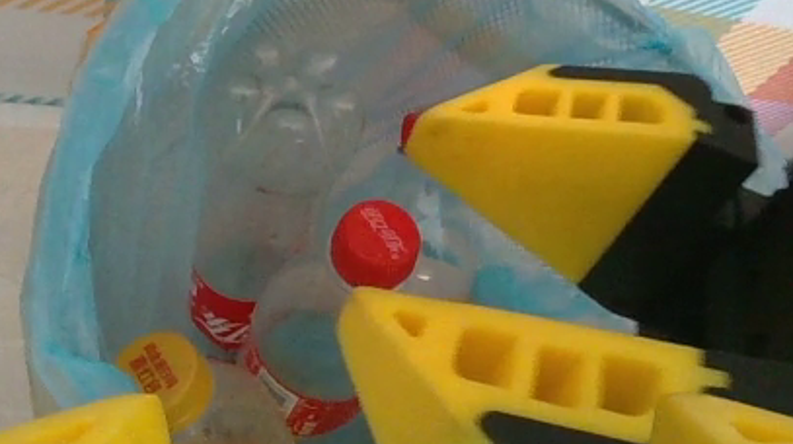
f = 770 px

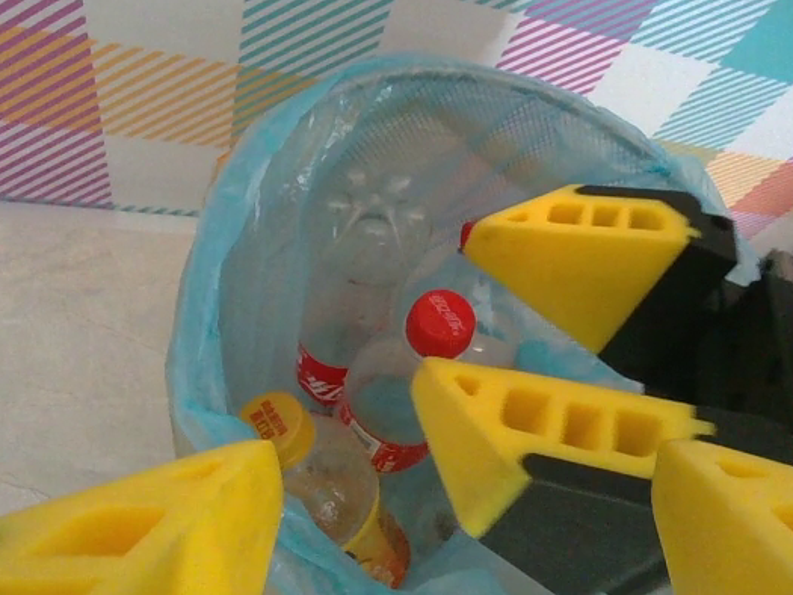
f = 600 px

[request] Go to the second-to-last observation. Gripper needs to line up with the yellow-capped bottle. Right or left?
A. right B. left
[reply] B
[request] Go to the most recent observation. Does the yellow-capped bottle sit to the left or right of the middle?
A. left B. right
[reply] A
